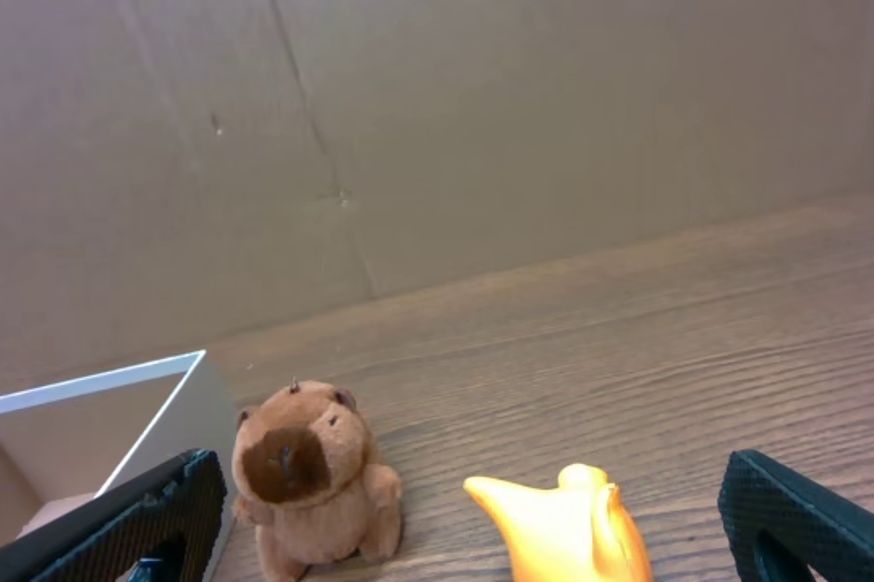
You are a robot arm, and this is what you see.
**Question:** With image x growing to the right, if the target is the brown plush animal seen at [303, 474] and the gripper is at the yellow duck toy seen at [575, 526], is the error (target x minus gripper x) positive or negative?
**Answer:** Negative.

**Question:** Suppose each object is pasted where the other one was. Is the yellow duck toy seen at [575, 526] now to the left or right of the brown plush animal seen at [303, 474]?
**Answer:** Left.

